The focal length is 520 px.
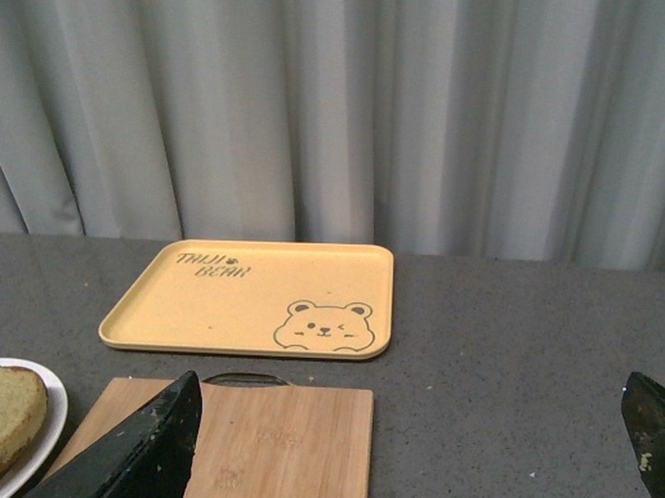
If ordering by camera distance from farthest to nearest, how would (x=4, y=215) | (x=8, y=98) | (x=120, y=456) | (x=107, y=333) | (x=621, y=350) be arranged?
(x=4, y=215), (x=8, y=98), (x=107, y=333), (x=621, y=350), (x=120, y=456)

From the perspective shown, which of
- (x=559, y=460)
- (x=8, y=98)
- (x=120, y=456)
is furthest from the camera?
(x=8, y=98)

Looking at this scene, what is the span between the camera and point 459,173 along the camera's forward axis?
66.6 centimetres

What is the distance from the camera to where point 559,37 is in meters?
0.568

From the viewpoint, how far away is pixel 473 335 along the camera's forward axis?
54.5 cm

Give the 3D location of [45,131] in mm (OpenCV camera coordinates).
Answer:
(-383, -157, 710)

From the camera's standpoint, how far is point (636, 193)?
2.090 feet

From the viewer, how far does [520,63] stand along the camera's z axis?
2.000ft

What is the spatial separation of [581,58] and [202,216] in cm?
52.1

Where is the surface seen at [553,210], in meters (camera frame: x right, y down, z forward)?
(0.288, -0.050, 0.655)

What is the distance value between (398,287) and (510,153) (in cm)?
22.7

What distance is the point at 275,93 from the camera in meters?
0.639

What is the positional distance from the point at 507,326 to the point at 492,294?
0.067 meters

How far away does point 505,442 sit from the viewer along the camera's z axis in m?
0.414

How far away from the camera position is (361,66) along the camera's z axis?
0.613m

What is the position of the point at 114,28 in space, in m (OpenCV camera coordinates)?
(-0.247, -0.249, 0.602)

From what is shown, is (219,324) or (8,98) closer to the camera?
(219,324)

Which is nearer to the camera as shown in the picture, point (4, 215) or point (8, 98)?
point (8, 98)

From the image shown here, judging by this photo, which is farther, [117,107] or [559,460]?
[117,107]

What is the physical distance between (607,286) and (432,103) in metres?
0.319

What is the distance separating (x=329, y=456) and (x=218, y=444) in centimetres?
9.0

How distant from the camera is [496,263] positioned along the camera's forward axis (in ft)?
2.260

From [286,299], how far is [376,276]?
0.398 feet
